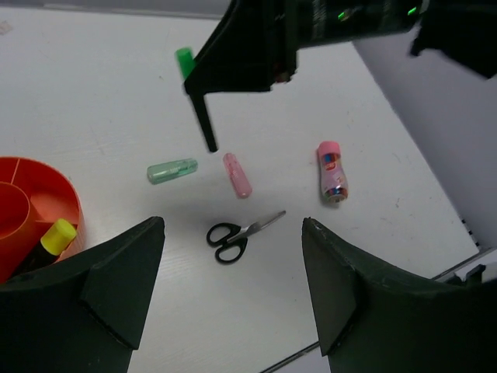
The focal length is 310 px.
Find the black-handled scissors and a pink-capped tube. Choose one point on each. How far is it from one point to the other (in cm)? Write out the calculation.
Black-handled scissors: at (237, 238), depth ≈ 49.1 cm
Pink-capped tube: at (241, 183), depth ≈ 53.1 cm
Offset in the image plane ≈ 9.1 cm
Depth offset = 53.1 − 49.1 = 4.0 cm
Total distance = √(offset in the image plane² + depth offset²) = √(9.1² + 4.0²) = 9.9 cm
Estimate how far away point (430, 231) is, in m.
0.660
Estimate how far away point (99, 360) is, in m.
0.087
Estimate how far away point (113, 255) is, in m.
0.095
